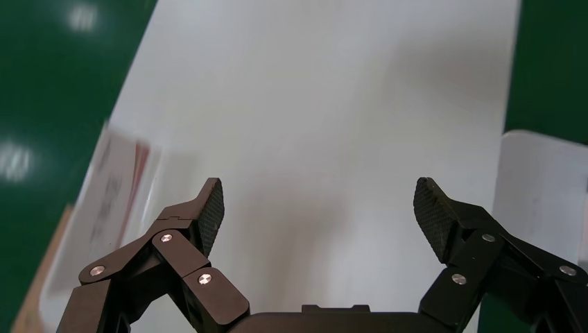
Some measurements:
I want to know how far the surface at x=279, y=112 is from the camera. I'd say 0.389 m.
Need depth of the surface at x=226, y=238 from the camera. That's 0.361 m.
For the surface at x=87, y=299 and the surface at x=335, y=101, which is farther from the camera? The surface at x=335, y=101 sits farther back.
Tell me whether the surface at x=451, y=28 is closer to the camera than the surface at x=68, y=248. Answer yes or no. no
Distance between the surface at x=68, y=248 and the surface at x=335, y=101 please 0.353 m or so.
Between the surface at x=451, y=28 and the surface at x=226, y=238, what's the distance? Straight line: 0.417 m.
